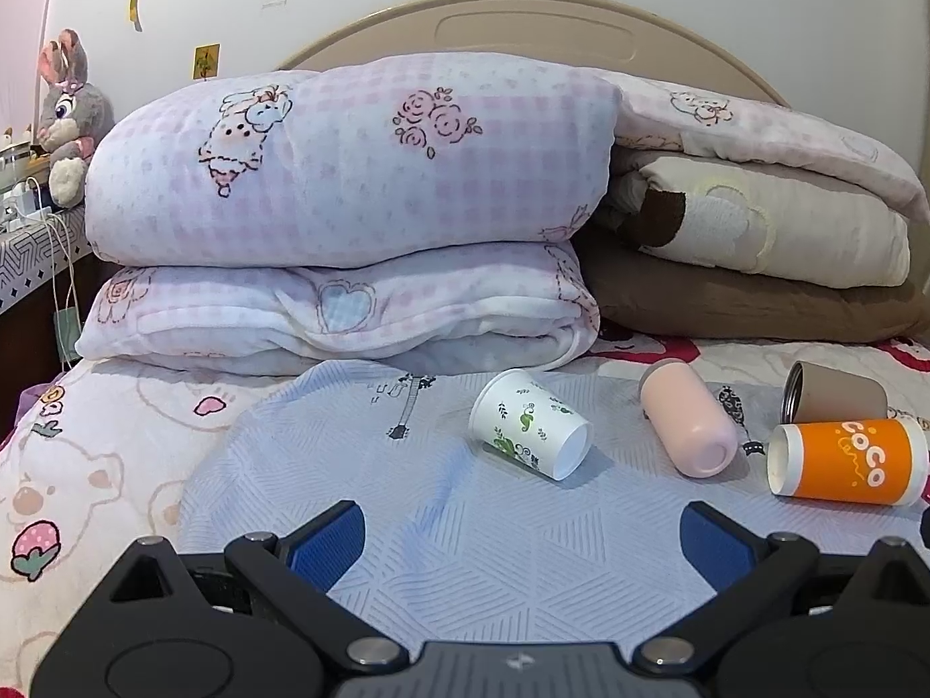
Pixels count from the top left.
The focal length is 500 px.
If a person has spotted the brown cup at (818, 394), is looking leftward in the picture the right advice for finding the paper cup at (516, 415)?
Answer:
Yes
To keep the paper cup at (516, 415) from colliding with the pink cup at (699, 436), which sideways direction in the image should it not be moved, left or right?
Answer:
Right
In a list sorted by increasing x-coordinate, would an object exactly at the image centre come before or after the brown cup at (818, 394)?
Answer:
Before
